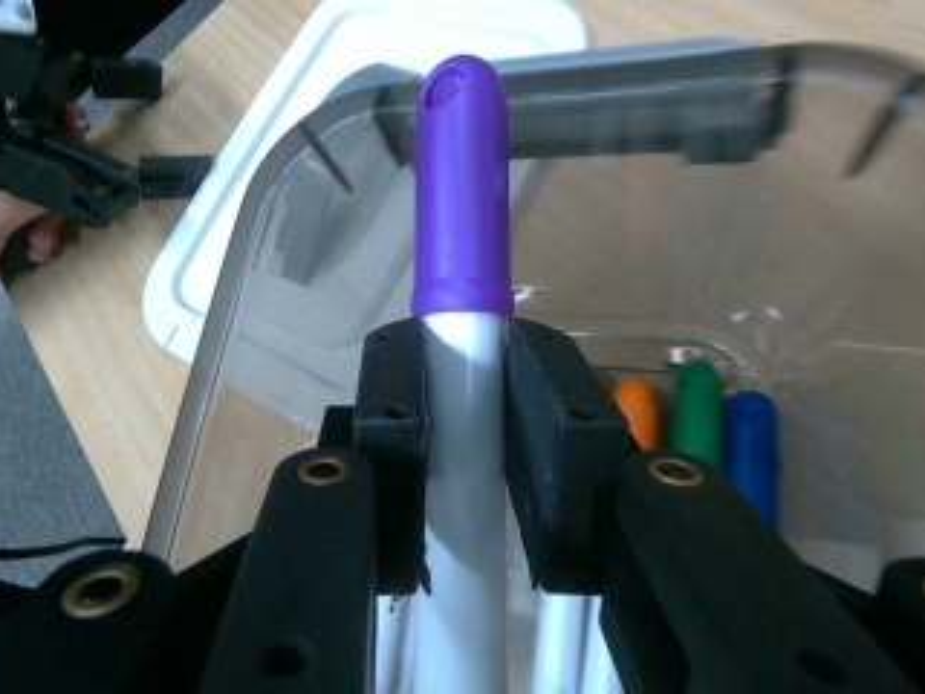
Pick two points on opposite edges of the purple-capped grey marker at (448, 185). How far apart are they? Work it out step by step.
Physical span ≈ 1.6 cm
Endpoints: (417, 185), (507, 185)
Apparent span = 507 - 417 = 90 px
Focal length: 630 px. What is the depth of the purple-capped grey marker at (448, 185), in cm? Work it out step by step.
Depth = focal length × physical span / apparent span = 630 × 1.6 / 90 = 11.2 cm
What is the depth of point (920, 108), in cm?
12.1
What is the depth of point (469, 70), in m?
0.115
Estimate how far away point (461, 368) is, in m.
0.100
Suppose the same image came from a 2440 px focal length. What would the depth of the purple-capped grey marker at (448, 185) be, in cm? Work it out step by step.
Depth = focal length × physical span / apparent span = 2440 × 1.6 / 90 = 43.4 cm
